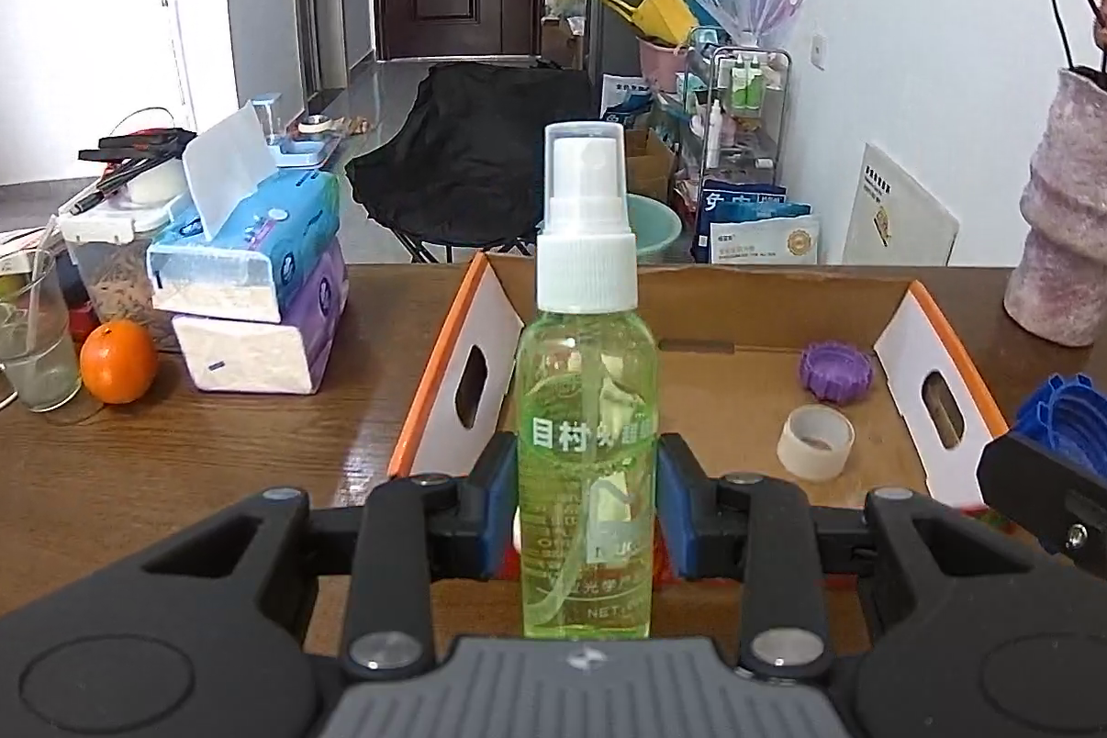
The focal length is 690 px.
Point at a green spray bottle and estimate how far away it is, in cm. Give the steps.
Position in the image: (586, 475)
Opposite edges: (515, 380), (657, 380)
Size in the image = 657 - 515 = 142 px
Physical size ≈ 2.9 cm
Depth = focal length × physical size / size in the image = 690 × 2.9 / 142 = 14.1 cm
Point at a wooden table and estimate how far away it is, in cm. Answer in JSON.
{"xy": [135, 497], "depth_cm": 35.1}
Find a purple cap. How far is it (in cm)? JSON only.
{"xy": [833, 373], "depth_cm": 46.2}
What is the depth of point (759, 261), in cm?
175.3
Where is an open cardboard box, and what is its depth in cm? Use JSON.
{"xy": [462, 368], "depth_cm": 40.3}
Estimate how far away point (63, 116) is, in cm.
234.0
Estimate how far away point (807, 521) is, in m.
0.088
